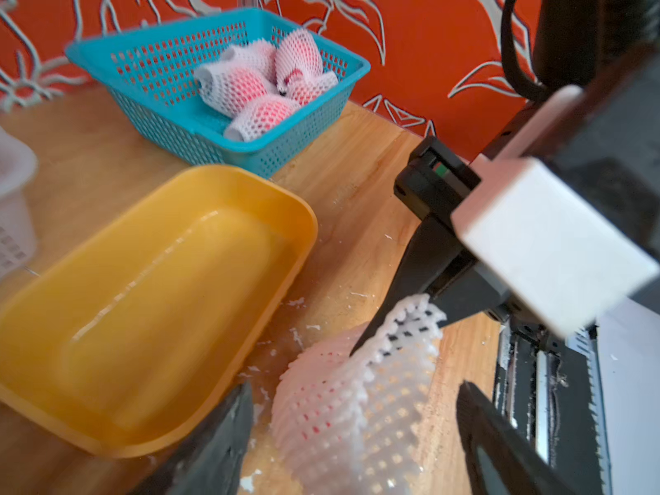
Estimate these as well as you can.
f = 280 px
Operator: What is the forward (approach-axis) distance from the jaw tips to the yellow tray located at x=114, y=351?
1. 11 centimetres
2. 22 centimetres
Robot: 1. 11 centimetres
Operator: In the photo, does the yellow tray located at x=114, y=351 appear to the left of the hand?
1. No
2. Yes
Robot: 2. Yes
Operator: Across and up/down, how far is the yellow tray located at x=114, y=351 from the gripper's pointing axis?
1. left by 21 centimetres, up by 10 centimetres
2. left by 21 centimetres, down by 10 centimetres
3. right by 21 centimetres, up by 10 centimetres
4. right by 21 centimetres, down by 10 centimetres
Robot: 2. left by 21 centimetres, down by 10 centimetres
